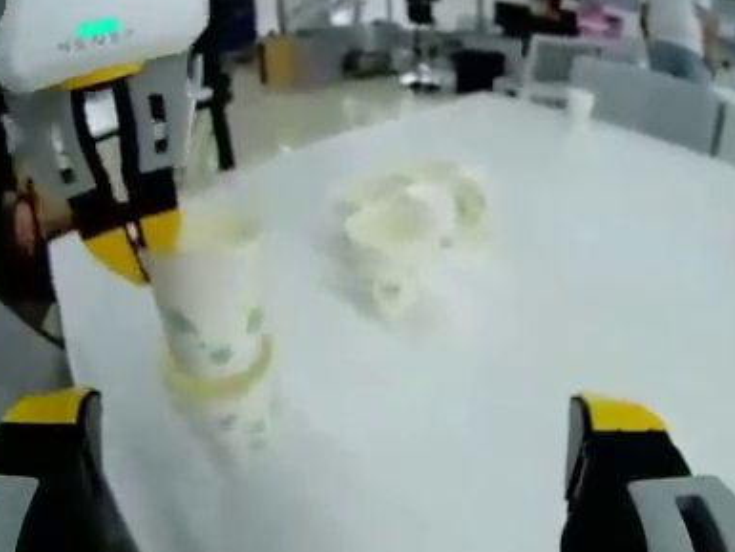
Question: Would you say the spot at (264,104) or the white table near (615,329) is farther from the camera?
Answer: The spot at (264,104).

Question: Estimate how far from the lens the spot at (472,4) is.
Answer: ~4281mm.

Question: Is the spot at (604,379) more than 700mm from where the picture was taken?
Answer: No.

Question: How far off is the spot at (306,281) from whoever took this picture?
Answer: ~412mm.

Question: From the camera, how far is the spot at (27,339)?
Answer: ~289mm.

Question: which is nearer, the spot at (119,52) or the spot at (472,163)
Answer: The spot at (119,52).

